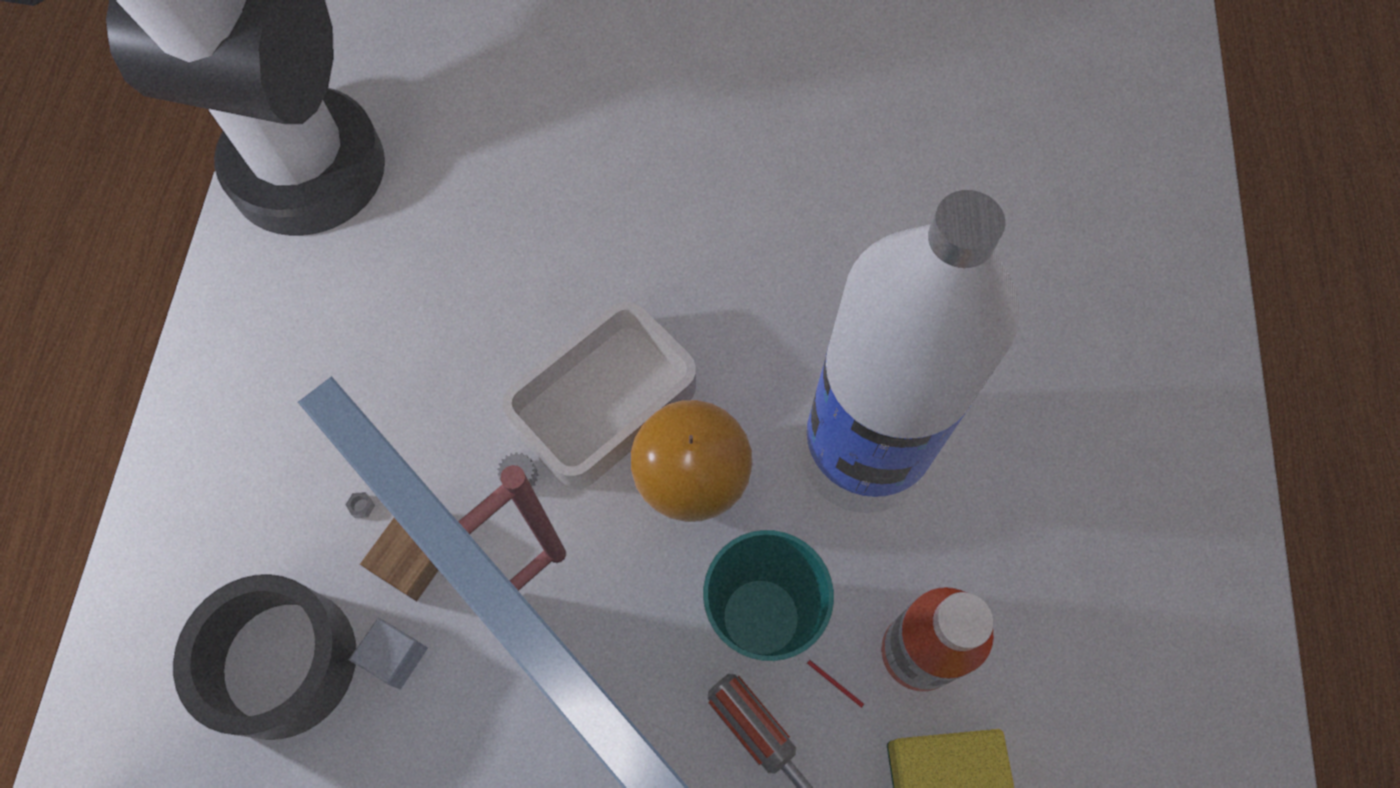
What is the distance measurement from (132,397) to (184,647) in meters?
1.09

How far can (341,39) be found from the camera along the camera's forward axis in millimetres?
861

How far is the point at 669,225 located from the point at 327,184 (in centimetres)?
26.3

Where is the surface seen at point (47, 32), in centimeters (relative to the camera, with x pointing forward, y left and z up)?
(181.2, 118.0, 65.4)

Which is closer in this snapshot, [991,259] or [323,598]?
[991,259]

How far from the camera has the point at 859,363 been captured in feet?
1.67

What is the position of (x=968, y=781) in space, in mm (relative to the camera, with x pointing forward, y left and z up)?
(607, -163, -235)

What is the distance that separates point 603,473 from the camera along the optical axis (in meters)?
0.71

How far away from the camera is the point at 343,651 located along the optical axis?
640 mm

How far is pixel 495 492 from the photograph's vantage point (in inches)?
17.52

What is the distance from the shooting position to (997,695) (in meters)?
0.66

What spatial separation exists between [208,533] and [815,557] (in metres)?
0.42

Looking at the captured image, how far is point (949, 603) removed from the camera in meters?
0.55

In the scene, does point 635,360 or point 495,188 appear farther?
point 495,188

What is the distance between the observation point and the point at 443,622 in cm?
67.3

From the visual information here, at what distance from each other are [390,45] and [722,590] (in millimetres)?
551
